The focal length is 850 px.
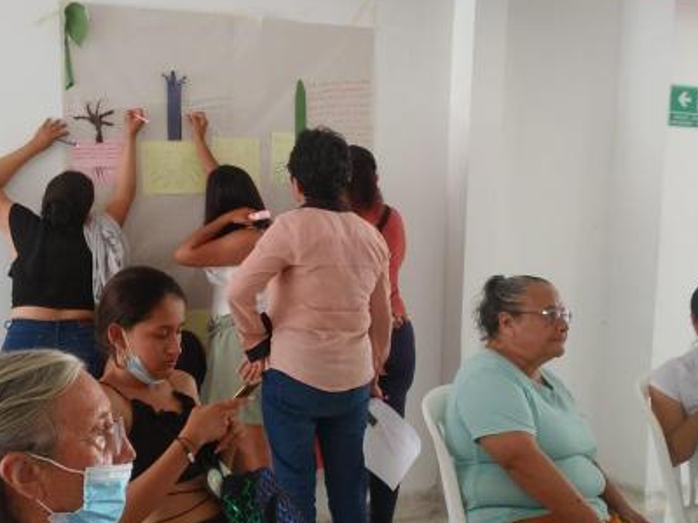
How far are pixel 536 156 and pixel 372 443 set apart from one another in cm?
157

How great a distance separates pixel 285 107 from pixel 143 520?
6.34 feet

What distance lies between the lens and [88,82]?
283cm

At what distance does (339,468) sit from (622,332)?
1.88m

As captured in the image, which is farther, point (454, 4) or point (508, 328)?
point (454, 4)

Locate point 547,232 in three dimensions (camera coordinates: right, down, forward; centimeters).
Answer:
(87, -13, 386)

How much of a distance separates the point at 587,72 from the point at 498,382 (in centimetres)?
229

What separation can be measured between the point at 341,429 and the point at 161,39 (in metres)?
1.48

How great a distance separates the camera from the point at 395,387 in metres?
3.18

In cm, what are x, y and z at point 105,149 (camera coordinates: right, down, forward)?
(-84, -39, 288)

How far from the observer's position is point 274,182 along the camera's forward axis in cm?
327

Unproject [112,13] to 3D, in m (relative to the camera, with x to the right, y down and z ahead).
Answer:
(-0.81, -0.85, 2.85)

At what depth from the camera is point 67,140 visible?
110 inches

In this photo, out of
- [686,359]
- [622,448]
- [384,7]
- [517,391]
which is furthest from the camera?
[622,448]

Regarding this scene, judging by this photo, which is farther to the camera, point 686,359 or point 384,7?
point 384,7

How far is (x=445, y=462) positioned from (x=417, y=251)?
1641 mm

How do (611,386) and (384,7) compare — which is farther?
(611,386)

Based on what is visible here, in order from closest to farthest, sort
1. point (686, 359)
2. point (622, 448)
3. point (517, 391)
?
1. point (517, 391)
2. point (686, 359)
3. point (622, 448)

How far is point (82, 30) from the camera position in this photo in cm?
278

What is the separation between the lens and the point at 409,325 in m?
3.20

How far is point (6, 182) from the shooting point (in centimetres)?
269

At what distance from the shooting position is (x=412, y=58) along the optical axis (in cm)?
349

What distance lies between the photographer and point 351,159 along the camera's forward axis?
9.25ft
